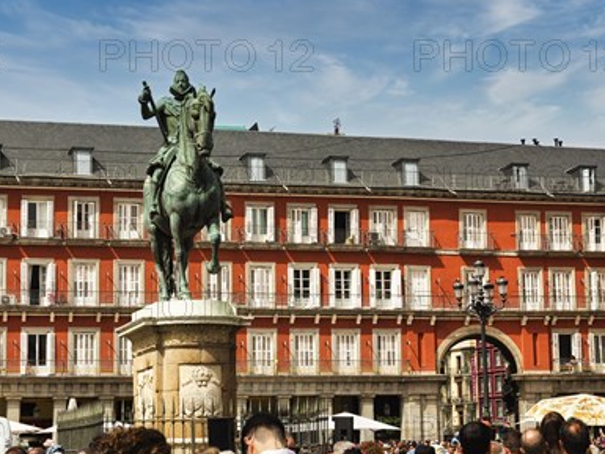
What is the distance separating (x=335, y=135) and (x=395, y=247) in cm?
770

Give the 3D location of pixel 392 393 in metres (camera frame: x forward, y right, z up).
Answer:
(60.12, 4.07, -7.58)

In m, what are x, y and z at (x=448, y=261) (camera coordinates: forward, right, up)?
(61.99, 6.84, -1.62)

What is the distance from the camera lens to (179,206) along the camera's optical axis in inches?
672

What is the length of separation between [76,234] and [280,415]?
136 ft

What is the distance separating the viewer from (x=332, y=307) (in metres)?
60.2

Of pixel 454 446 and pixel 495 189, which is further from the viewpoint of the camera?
pixel 495 189

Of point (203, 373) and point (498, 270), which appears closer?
point (203, 373)

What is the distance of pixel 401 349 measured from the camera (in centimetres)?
6088

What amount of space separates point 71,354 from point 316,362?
11.0 meters

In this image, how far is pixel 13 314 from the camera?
56672 mm

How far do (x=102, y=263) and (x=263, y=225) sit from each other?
295 inches

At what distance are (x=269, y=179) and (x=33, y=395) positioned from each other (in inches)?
582

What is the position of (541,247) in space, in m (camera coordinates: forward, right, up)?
(63.29, 11.39, -0.97)

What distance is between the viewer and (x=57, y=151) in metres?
60.8

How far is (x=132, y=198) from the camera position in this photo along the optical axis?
194 feet

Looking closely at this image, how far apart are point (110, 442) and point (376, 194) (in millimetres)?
54905

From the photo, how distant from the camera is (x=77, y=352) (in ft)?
188

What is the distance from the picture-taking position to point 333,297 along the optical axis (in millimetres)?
60386

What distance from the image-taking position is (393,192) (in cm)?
6161

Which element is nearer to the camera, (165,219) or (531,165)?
(165,219)
